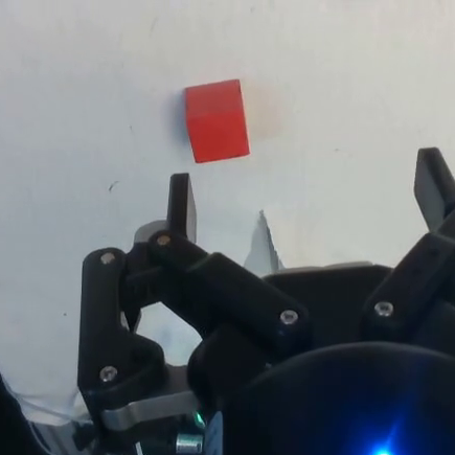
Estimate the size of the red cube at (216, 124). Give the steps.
Physical size ~ 6.6 cm
Endpoints: (209, 84), (222, 159)
Size in the image = sqrt((222 - 209)**2 + (159 - 84)**2) = 76 px
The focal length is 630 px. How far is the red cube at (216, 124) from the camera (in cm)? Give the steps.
Distance from the camera = focal length * physical size / size in the image = 630 * 6.6 / 76 = 54.7 cm
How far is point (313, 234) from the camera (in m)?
0.70
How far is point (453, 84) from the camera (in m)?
0.58
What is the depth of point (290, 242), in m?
0.71
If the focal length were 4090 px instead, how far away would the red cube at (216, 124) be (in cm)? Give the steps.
Distance from the camera = focal length * physical size / size in the image = 4090 * 6.6 / 76 = 355.2 cm
